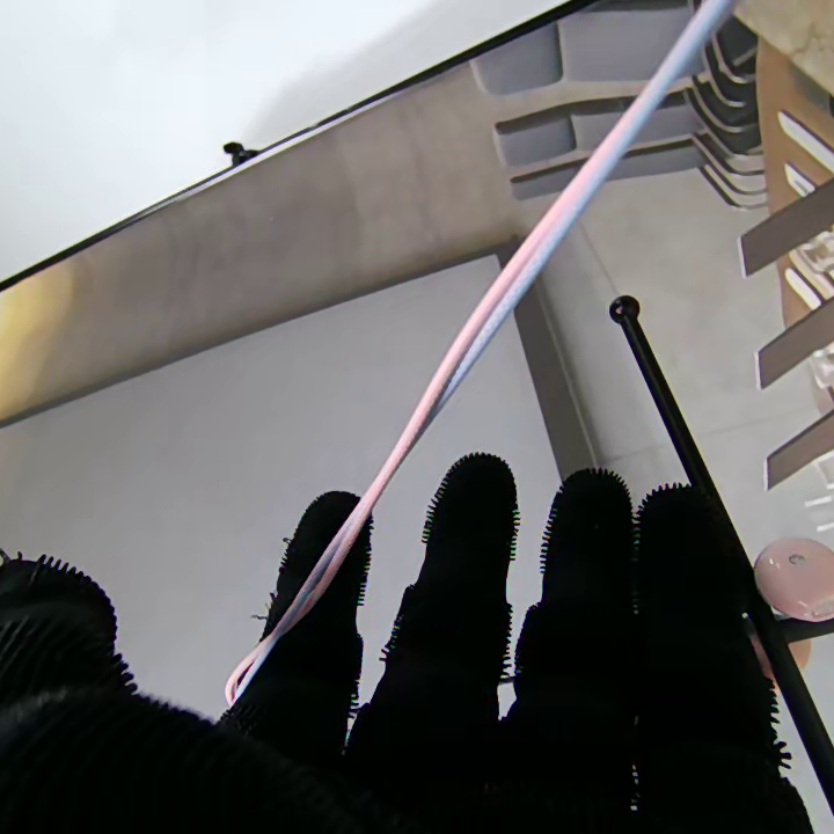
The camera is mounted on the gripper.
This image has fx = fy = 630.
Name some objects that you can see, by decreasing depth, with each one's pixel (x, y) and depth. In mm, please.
1. dark gray flat panel: [522, 143], 764 mm
2. dark gray flat panel: [532, 60], 751 mm
3. dark gray flat panel: [675, 118], 704 mm
4. dark gray flat panel: [680, 155], 658 mm

